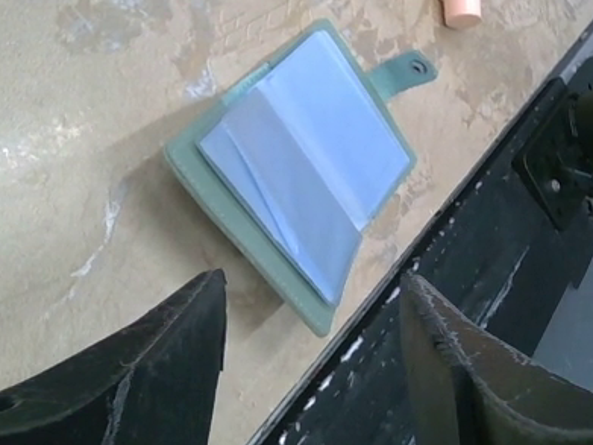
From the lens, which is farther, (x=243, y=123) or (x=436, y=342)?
(x=243, y=123)

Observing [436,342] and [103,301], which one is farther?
[103,301]

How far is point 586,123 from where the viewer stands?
0.45 metres

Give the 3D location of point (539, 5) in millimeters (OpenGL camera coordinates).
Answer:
(217, 194, -501)

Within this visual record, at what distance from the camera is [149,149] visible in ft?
0.86

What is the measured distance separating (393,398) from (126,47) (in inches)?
8.65

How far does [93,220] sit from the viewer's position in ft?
0.80

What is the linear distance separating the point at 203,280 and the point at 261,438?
0.16 meters

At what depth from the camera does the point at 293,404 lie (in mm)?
284

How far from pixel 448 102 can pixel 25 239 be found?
0.28 m

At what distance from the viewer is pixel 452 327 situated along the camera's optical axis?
0.10 m

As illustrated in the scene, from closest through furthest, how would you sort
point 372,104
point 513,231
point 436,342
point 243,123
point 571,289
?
point 436,342 → point 243,123 → point 372,104 → point 513,231 → point 571,289

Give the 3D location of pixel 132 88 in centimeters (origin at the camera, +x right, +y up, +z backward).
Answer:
(-7.1, 5.8, -26.1)

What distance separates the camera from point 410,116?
0.37 metres

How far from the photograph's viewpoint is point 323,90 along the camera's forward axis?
31.3cm

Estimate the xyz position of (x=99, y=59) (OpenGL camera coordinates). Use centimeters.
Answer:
(-8.3, 6.9, -25.4)

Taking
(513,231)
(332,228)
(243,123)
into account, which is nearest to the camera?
(243,123)

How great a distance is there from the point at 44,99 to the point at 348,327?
7.04 inches

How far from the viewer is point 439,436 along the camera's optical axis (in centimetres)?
9.7

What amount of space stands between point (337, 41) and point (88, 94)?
14.4 centimetres

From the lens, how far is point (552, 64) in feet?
1.62

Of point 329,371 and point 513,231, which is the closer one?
point 329,371

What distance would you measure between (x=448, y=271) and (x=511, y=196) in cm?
9.4
